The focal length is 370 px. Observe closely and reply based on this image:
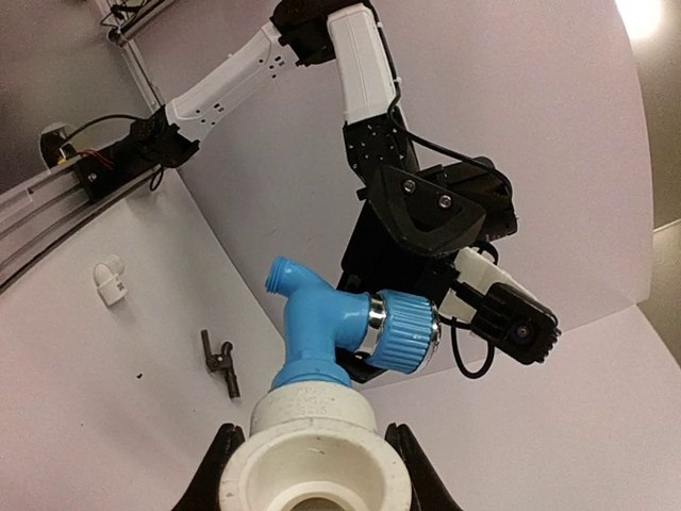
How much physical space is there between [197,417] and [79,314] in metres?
0.26

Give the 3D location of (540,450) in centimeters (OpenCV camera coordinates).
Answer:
(43.5, 40.8, 61.2)

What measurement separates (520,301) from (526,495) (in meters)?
0.63

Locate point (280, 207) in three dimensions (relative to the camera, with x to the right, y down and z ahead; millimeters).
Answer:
(-107, -101, 740)

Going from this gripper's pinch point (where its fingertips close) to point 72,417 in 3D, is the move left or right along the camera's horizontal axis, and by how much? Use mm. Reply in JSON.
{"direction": "left", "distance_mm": 316}

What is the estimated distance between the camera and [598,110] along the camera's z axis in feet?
1.82

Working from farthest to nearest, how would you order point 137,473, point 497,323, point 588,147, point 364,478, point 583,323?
point 583,323 → point 588,147 → point 137,473 → point 497,323 → point 364,478

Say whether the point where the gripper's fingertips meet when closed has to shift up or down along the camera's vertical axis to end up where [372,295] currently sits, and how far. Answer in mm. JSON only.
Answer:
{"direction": "up", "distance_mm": 34}

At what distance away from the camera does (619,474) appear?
47.1 cm

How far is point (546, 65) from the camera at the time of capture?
53.6 cm

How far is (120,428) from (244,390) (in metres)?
0.30

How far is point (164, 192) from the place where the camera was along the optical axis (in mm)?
644

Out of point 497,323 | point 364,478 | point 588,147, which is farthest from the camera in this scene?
point 588,147

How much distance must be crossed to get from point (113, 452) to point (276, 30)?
0.58 meters

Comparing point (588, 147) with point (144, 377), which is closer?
point (144, 377)

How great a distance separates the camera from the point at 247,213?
29.58 inches

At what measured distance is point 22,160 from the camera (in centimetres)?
35.4

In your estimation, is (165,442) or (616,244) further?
(616,244)

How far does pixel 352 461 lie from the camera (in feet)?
0.23

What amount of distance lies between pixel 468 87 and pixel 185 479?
0.80 meters

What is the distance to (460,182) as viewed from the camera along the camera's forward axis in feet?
0.91

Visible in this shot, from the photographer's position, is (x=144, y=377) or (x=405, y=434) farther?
(x=144, y=377)

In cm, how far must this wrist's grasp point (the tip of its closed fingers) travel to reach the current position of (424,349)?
7.4

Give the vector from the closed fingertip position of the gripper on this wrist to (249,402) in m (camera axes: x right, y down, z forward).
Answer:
(-0.168, 0.240, 0.584)

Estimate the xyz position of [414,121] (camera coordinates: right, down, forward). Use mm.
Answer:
(150, -246, 631)

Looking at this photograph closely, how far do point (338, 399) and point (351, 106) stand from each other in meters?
0.30

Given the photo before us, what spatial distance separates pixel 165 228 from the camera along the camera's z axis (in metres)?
0.62
